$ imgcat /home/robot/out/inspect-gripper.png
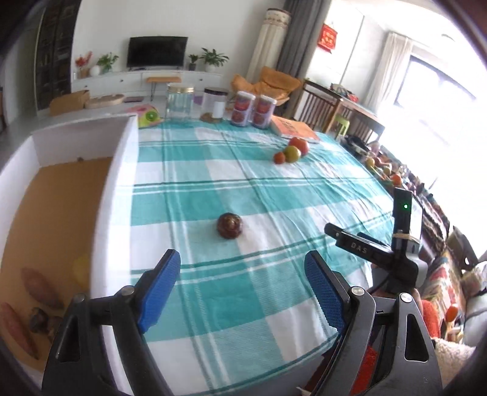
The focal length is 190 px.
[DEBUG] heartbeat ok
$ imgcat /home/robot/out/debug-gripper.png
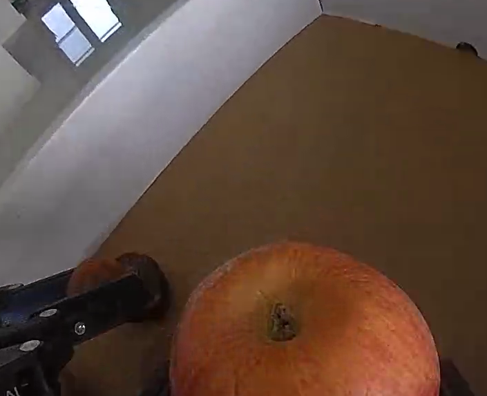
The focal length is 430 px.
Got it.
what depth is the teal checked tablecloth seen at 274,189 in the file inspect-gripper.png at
approximately 41.1 cm

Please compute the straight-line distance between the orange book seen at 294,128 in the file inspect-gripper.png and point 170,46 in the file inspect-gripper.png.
approximately 252.9 cm

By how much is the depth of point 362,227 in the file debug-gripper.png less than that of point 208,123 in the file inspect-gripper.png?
35.3 cm

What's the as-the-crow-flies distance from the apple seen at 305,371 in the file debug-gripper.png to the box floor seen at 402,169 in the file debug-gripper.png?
approximately 20.1 cm

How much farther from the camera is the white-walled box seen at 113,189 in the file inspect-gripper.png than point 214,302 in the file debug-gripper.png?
8.6 cm

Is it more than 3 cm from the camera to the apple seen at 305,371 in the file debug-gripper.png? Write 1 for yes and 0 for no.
1

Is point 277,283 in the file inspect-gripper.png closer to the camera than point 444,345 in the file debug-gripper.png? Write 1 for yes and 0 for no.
0

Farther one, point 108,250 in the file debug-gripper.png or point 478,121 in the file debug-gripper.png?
point 108,250 in the file debug-gripper.png

